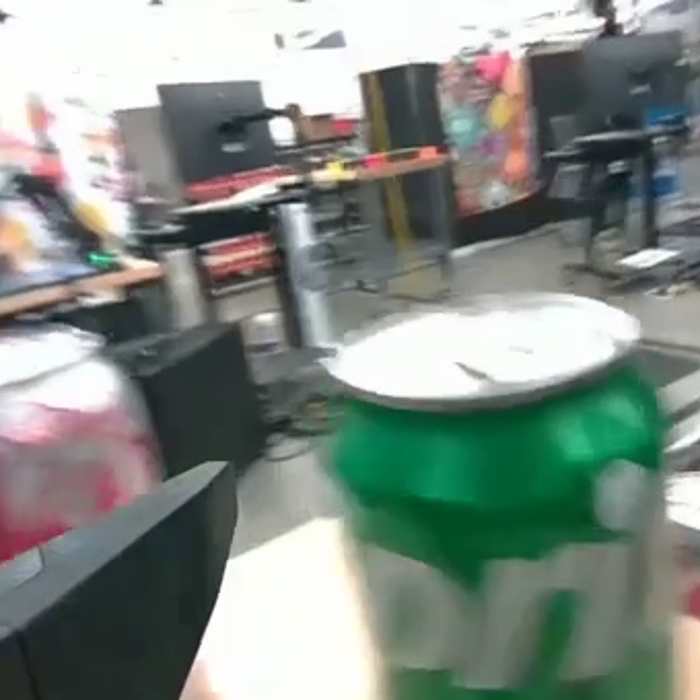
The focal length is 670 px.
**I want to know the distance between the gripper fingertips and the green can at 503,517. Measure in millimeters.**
Roughly 9 millimeters

